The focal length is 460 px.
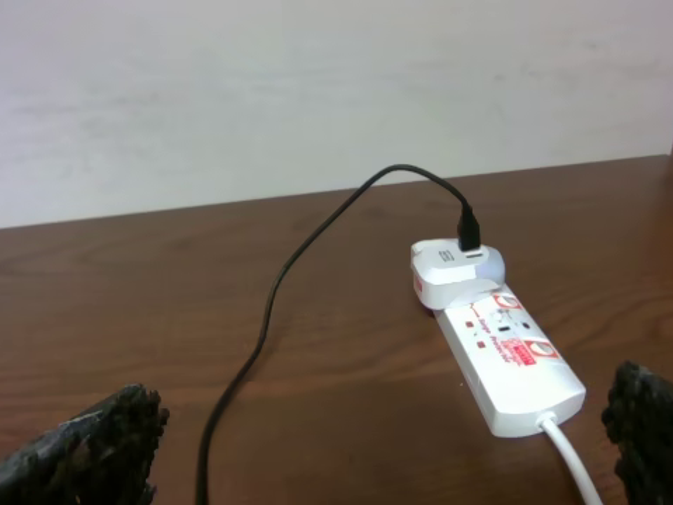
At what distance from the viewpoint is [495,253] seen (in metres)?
0.348

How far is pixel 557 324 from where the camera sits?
354 millimetres

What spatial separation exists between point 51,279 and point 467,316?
0.418 m

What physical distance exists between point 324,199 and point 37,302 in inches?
12.99

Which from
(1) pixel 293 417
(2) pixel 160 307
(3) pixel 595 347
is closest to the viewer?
(1) pixel 293 417

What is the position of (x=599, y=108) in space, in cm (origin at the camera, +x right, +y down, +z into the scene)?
(36.5, -20.0, 60.4)

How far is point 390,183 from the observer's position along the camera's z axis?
0.628 meters

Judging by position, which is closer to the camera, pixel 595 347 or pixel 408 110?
pixel 595 347

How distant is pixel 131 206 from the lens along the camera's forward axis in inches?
24.05

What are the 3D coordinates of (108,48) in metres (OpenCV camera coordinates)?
(-0.251, -0.226, 0.517)

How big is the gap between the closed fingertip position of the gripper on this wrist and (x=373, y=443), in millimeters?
202

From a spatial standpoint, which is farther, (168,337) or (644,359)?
(168,337)

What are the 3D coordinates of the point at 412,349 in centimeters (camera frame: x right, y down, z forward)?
(5.9, 7.5, 34.6)

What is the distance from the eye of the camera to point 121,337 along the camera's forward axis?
0.394m

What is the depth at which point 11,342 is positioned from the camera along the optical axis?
40.1 cm

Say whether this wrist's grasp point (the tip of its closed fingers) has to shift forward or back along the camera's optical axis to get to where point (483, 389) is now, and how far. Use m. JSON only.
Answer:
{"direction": "forward", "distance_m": 0.185}

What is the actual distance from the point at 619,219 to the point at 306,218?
1.184 feet

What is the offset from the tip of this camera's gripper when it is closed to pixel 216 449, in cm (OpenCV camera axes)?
(-8.1, 8.8, 19.4)

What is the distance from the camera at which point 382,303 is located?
0.399 m

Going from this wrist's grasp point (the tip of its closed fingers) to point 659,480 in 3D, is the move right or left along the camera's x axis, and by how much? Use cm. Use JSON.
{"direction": "right", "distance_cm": 5.1}

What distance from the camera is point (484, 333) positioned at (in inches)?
12.45

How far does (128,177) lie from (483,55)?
1.547ft

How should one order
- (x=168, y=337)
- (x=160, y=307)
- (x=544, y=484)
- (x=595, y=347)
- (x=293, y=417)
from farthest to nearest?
(x=160, y=307)
(x=168, y=337)
(x=595, y=347)
(x=293, y=417)
(x=544, y=484)

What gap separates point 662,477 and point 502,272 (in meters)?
0.278

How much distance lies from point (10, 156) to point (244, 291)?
360 mm

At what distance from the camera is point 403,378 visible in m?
0.322

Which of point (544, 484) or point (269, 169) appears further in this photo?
point (269, 169)
